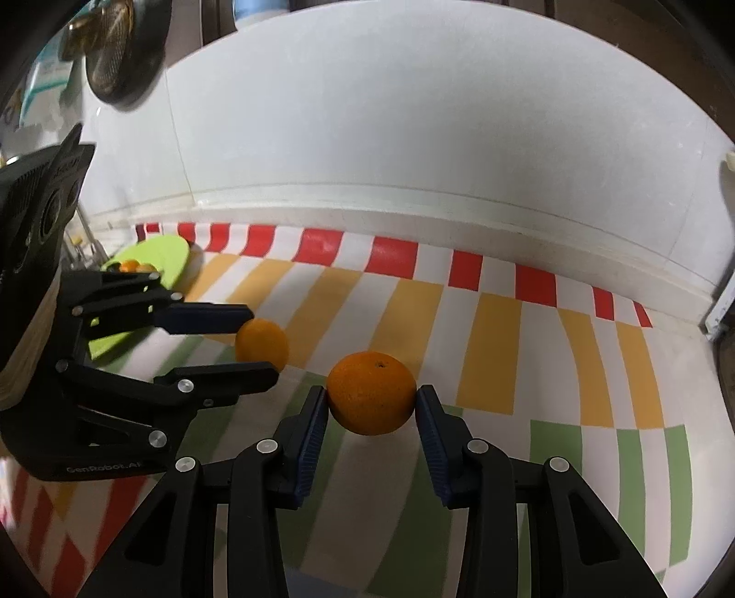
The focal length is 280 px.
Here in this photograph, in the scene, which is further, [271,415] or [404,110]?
[404,110]

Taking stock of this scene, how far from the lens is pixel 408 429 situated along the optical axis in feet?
0.49

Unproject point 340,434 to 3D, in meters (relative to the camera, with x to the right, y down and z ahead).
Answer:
(-0.017, 0.066, 0.147)

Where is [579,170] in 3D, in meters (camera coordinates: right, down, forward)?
(0.178, -0.125, 0.170)

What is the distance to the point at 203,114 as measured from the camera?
0.697 ft

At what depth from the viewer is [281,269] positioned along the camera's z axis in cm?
25.7

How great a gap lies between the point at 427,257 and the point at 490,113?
141mm

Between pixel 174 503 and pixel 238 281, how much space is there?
8.97 inches

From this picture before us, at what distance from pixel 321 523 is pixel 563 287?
0.26 m

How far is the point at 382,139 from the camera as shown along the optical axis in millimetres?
210

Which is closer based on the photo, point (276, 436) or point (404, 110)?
point (276, 436)

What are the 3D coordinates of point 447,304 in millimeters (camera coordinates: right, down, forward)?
(59, -10, 217)

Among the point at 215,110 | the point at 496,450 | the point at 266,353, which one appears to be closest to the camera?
the point at 496,450

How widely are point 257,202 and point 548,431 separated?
33.8cm

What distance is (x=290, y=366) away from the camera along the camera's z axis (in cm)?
18.0

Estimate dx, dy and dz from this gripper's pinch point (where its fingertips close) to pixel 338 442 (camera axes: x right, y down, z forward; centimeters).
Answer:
(-1.9, 3.2, 1.5)

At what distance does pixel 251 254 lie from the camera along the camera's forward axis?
28.0 centimetres

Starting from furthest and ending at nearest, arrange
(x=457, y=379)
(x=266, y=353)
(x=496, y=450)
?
(x=457, y=379) → (x=266, y=353) → (x=496, y=450)

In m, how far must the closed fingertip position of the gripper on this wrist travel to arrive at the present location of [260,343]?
0.07

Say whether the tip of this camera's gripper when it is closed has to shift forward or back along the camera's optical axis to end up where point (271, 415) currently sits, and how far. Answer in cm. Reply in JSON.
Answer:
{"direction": "forward", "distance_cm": 2.6}

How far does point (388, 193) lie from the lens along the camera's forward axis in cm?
24.4

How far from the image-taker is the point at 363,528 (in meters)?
0.11

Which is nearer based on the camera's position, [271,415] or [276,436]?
[276,436]

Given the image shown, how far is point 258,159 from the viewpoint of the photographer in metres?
0.25

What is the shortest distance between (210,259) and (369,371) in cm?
26.1

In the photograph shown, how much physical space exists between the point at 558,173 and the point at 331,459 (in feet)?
0.89

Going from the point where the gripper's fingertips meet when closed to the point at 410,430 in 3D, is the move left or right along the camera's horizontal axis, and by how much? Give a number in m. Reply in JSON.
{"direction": "right", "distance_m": 0.020}
